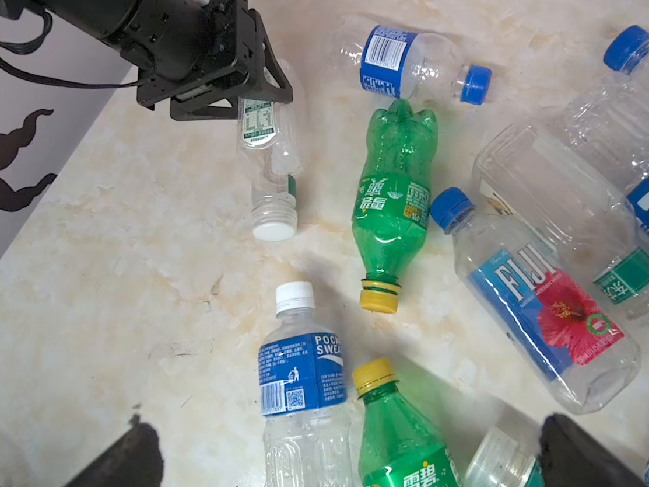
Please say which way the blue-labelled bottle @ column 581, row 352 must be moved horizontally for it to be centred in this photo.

left

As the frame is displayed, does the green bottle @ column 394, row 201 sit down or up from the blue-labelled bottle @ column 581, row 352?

up

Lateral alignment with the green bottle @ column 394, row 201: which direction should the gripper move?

right

